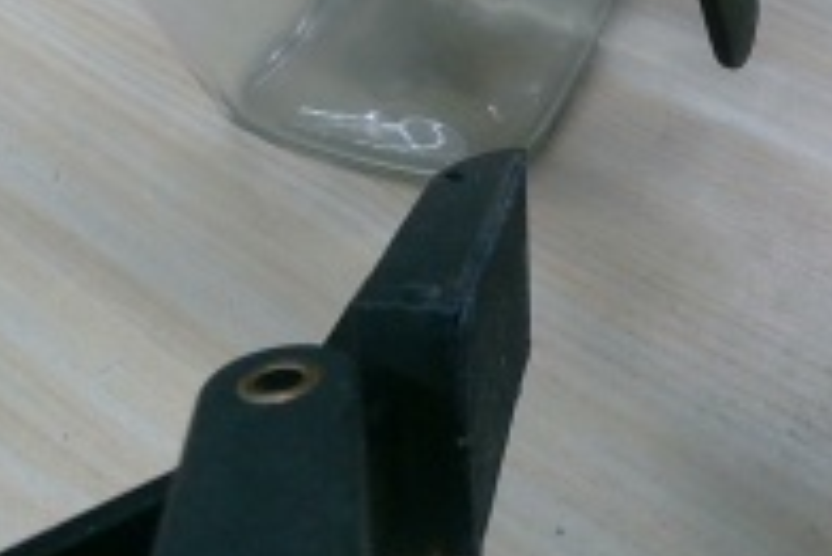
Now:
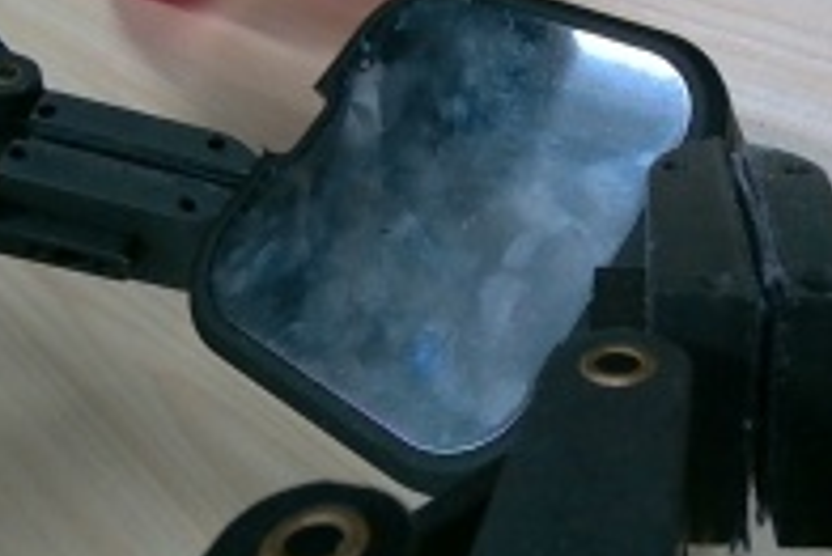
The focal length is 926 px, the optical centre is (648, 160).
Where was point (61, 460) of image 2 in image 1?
out of view
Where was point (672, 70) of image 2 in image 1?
out of view
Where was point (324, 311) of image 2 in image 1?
out of view
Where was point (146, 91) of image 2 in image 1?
out of view
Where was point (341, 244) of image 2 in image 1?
out of view
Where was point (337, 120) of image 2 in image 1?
out of view
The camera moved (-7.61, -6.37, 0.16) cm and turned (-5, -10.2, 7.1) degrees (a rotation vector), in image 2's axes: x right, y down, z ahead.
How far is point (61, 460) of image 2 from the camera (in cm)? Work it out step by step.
In image 1: out of view, so can't triangulate
Depth by eye ≈ 24.8 cm
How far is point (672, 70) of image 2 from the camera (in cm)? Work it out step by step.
In image 1: out of view, so can't triangulate
Depth by eye ≈ 12.3 cm
